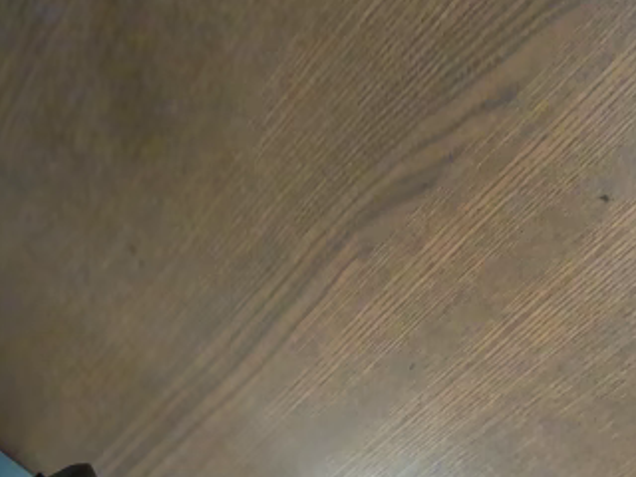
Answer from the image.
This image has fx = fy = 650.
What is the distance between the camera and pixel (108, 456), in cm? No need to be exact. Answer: 39 centimetres or so.
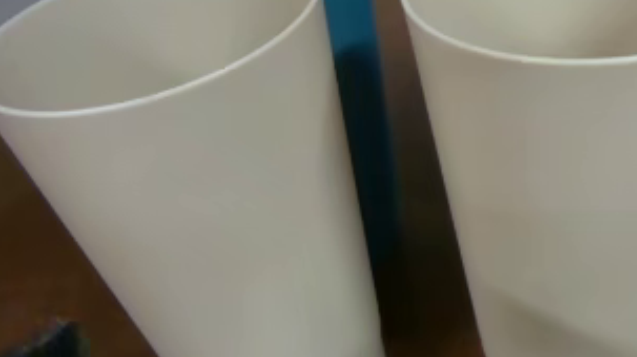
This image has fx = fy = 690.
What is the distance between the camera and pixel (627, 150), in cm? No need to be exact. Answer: 13 centimetres or so.
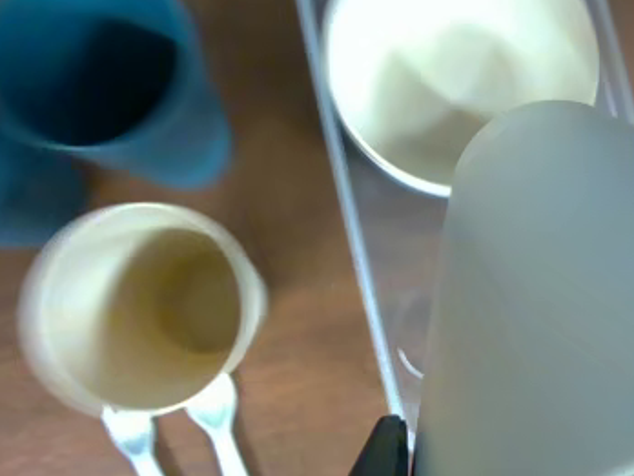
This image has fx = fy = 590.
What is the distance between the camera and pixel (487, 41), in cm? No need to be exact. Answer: 42 centimetres or so.
